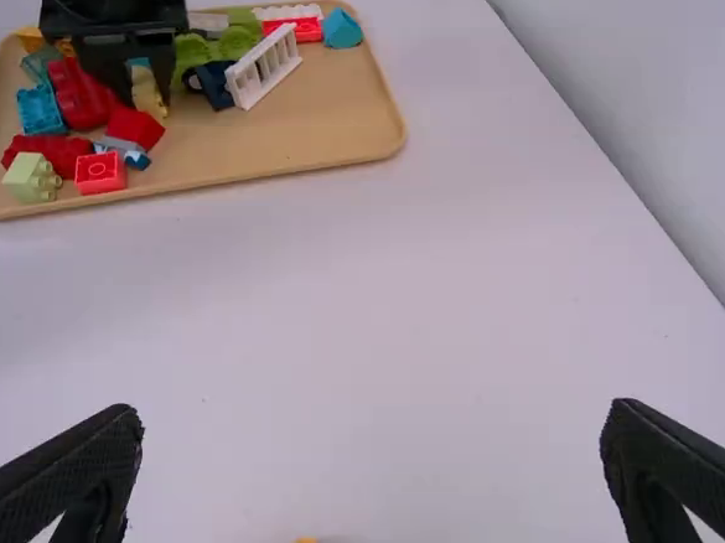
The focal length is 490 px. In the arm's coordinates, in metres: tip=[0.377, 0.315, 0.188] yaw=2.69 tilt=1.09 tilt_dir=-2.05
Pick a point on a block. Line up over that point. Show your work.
Block: pixel (30, 177)
Where the gripper would land: below the image
Gap right in the image ≈ -0.260 m
Gap up in the image ≈ 0.240 m
Image right, in the arm's axes = (cos(yaw), sin(yaw)) = (cos(2.69), sin(2.69)) = (-0.900, 0.436)
Image up, in the arm's axes = (-sin(yaw), cos(yaw)) = (-0.436, -0.900)
Move = gap right × image right + gap up × image up = -0.260 × (-0.900, 0.436) + 0.240 × (-0.436, -0.900) = (0.129, -0.329) m
Goal = tip + move = (0.377, 0.315) + (0.129, -0.329) = (0.506, -0.014) m
Distance to move = √(0.129² + (-0.329)²) = 0.353 m
Lined up already (within 0.02 m)? 0.353 ≥ 0.02, so no
